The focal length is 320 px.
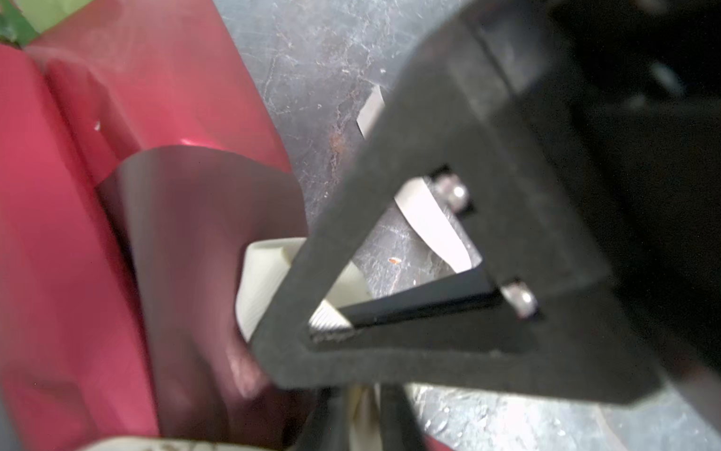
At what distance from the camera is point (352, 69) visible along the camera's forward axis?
23.6 centimetres

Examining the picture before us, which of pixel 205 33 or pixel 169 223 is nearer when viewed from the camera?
pixel 169 223

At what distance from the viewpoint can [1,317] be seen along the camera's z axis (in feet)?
0.310

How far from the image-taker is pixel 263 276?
0.285ft

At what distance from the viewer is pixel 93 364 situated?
0.092 m

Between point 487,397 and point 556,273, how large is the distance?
0.131 m

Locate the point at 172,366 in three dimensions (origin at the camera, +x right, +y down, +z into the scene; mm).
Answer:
(-50, 35, 88)

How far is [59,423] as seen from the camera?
0.290ft

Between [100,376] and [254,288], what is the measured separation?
0.048 m

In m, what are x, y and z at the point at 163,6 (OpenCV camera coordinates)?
(-0.096, -0.100, 0.146)

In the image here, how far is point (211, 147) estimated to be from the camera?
0.112 metres

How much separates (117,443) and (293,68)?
21.4cm

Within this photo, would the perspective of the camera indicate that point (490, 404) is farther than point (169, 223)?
Yes

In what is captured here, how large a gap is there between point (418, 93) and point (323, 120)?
6.94 inches

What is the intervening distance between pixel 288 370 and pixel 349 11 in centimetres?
28.0

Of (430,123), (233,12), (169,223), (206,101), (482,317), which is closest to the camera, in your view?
(430,123)

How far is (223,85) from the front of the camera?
5.48 inches

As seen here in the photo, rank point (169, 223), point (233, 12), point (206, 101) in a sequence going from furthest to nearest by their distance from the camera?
point (233, 12), point (206, 101), point (169, 223)

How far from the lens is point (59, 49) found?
12.1 cm

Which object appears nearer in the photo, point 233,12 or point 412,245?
point 412,245

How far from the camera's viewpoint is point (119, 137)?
109 millimetres

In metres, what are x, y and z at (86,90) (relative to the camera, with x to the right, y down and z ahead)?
(-0.101, -0.047, 0.113)

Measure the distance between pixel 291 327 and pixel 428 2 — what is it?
1.048 ft
